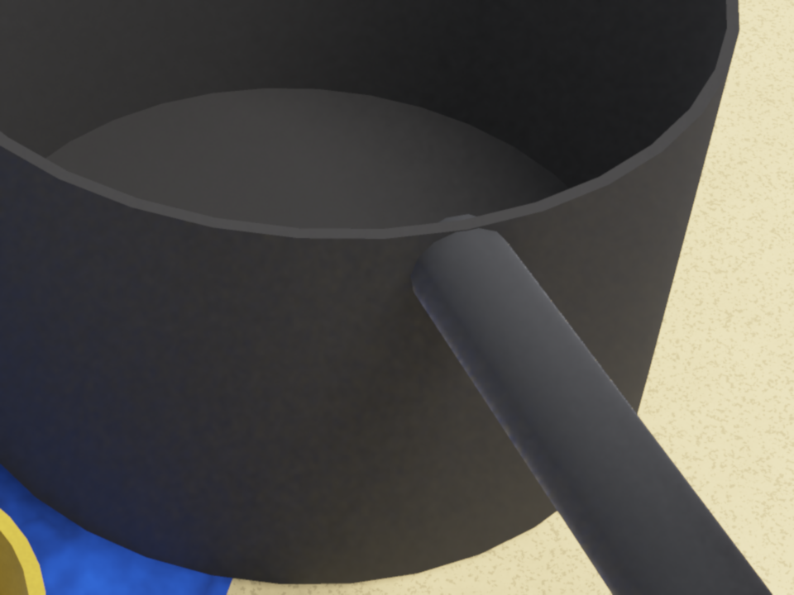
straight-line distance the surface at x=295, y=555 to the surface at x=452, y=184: 155mm
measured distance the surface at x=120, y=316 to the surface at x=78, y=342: 18mm
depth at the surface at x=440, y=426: 453mm
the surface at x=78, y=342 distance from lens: 445mm
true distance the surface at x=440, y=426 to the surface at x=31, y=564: 116mm
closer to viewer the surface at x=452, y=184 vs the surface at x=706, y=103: the surface at x=706, y=103
